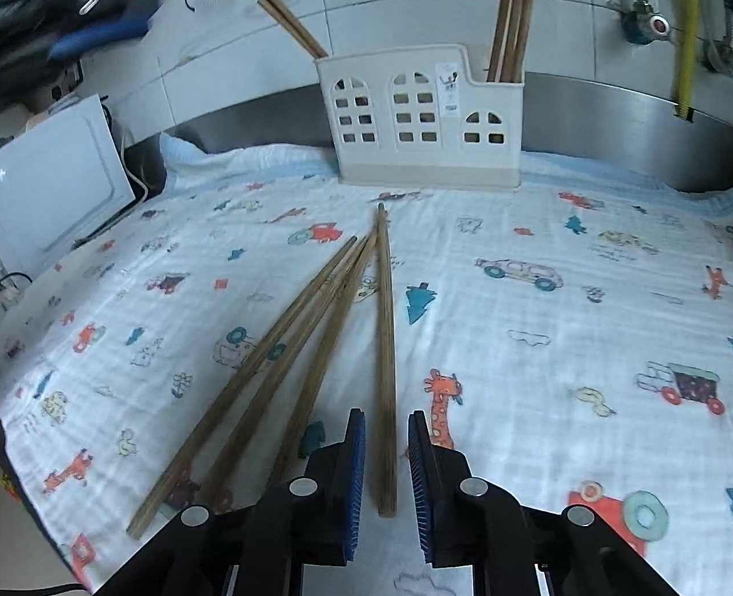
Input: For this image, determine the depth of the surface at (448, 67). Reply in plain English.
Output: From where the picture was taken, the surface at (448, 67) is about 24.9 centimetres away.
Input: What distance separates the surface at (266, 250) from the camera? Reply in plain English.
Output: From the lens, the surface at (266, 250) is about 28.1 centimetres away.
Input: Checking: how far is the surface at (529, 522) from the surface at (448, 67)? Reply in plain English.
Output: The surface at (448, 67) lies at a distance from the surface at (529, 522) of about 31.2 centimetres.
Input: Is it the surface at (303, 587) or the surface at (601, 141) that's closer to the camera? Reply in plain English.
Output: The surface at (303, 587) and the surface at (601, 141) differ in depth, and the closer of them is the surface at (303, 587).
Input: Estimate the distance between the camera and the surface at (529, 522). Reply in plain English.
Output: The camera is separated from the surface at (529, 522) by 6.1 centimetres.
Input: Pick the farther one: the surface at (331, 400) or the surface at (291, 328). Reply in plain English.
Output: Of the surface at (331, 400) and the surface at (291, 328), the more remote from the camera is the surface at (291, 328).
